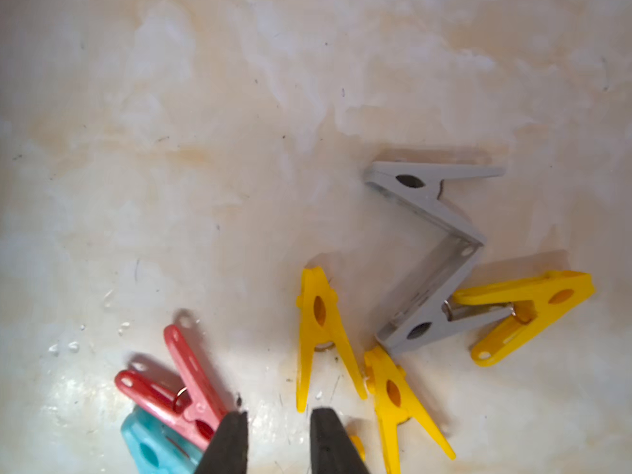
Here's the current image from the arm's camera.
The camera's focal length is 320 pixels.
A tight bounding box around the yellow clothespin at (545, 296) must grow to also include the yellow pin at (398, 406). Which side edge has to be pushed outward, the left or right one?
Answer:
left
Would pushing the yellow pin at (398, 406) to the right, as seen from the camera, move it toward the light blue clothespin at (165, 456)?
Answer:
no
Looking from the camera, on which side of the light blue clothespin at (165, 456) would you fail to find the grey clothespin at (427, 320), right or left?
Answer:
left
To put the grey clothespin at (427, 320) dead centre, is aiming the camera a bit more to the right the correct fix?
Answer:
yes
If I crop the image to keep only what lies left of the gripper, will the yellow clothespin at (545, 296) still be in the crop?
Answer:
no
